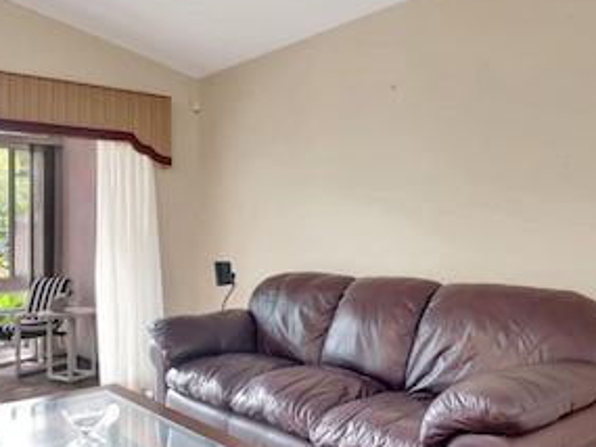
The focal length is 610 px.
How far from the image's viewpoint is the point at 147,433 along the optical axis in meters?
2.28

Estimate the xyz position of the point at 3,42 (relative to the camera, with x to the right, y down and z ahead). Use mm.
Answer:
(-1944, -1183, 3971)

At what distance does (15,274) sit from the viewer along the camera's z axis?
4457 mm

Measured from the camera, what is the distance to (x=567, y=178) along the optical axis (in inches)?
109

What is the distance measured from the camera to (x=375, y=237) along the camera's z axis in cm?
361

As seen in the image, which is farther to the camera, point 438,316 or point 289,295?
point 289,295

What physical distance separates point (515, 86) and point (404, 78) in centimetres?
69

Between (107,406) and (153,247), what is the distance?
2193mm

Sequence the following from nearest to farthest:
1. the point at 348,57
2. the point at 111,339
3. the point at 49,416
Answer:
the point at 49,416
the point at 348,57
the point at 111,339

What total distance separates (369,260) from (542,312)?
1.25 m

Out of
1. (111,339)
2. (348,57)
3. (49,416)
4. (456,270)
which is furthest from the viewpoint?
(111,339)

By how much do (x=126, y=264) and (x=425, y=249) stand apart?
238 cm

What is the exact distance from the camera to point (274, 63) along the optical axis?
4337 mm

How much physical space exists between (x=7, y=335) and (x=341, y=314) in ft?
8.86

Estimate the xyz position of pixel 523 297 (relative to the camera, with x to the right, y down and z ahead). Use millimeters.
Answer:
(961, 323, 2642)

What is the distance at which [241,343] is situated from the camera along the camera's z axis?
364cm

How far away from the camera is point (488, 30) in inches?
121

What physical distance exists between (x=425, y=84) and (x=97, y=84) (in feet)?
7.91

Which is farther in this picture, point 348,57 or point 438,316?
point 348,57

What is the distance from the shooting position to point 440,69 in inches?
129

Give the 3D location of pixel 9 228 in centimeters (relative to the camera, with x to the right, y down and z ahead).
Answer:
(-213, 4, 439)

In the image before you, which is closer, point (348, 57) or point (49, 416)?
point (49, 416)

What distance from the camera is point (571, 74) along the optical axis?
2776 mm
